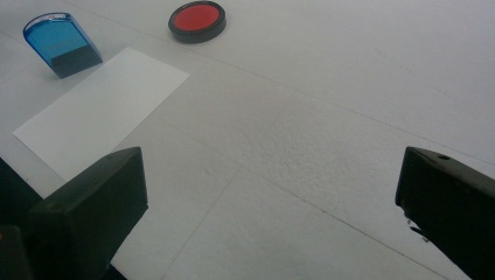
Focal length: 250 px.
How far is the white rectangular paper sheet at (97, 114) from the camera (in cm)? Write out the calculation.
Actual span ~ 14.8 cm
Opposite edges: (40, 158), (165, 64)
Apparent span = sqrt((165 - 40)**2 + (158 - 64)**2) = 156 px
Distance = focal length * actual span / apparent span = 250 * 14.8 / 156 = 23.7 cm
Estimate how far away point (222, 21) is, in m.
0.293
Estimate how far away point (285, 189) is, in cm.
18.7
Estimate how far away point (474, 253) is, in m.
0.064
